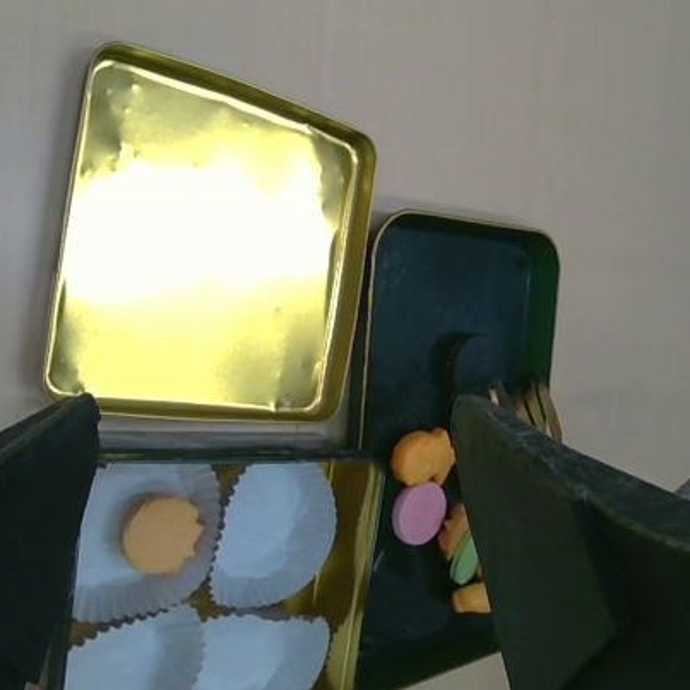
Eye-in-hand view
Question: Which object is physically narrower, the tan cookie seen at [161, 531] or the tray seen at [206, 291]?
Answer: tan cookie

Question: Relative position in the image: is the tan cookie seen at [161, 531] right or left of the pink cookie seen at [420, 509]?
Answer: left

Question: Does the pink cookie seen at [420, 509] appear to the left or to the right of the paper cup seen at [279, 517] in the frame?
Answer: right

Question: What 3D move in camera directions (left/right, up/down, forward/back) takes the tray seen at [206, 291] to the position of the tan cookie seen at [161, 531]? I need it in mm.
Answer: left by 19 / down by 122 / back by 23

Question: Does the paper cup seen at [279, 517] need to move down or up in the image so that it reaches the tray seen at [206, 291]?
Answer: up

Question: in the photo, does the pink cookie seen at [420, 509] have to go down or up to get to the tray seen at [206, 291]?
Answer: up

